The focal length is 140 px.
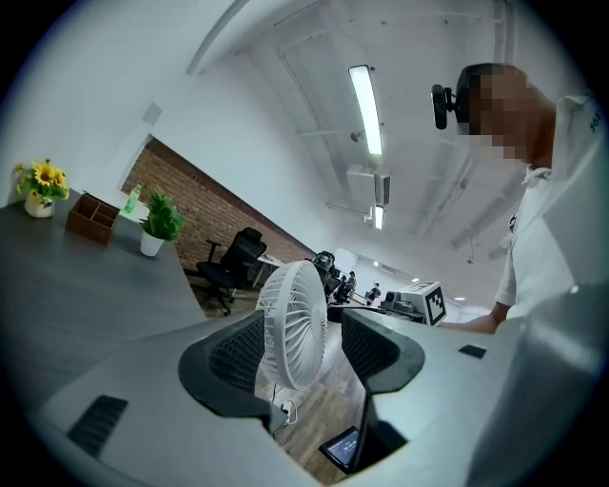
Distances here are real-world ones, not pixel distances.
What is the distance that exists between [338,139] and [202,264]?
3015mm

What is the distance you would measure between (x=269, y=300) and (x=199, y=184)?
219.1 centimetres

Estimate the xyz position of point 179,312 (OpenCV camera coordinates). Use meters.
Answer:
(-0.375, 0.211, 0.336)

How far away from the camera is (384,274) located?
5.075 m

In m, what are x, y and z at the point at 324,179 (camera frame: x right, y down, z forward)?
(0.600, -1.689, 3.536)

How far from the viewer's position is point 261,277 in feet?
10.161

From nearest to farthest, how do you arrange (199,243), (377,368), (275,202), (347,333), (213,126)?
(377,368)
(347,333)
(213,126)
(199,243)
(275,202)

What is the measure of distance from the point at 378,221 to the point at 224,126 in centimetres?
397.9

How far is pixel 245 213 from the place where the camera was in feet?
7.723

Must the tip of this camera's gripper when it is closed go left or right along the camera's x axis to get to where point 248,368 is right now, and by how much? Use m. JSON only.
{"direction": "left", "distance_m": 0.039}

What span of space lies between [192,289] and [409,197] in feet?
15.184

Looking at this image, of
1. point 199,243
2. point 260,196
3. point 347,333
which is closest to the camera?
point 347,333

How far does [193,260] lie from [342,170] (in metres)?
3.463

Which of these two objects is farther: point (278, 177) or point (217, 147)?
point (278, 177)

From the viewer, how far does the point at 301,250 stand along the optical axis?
4073mm

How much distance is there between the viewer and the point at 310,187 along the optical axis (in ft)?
11.070

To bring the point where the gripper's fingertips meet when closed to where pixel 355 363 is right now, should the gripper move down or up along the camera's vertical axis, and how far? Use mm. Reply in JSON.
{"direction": "down", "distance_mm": 20}

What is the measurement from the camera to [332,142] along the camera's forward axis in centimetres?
243.1

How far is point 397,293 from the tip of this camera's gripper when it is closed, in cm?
19.8

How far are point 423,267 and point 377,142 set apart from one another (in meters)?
4.663

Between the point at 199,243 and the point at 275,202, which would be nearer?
the point at 199,243

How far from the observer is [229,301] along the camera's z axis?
1.900 meters

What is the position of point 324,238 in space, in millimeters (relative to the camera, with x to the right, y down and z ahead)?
(800, -195, 4952)

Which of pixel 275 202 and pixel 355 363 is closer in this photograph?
pixel 355 363

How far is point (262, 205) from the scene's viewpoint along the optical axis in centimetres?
252.0

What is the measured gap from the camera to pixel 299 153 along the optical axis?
2.676 metres

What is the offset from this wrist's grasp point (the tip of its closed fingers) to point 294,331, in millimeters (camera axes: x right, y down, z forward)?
(-15, 30, 14)
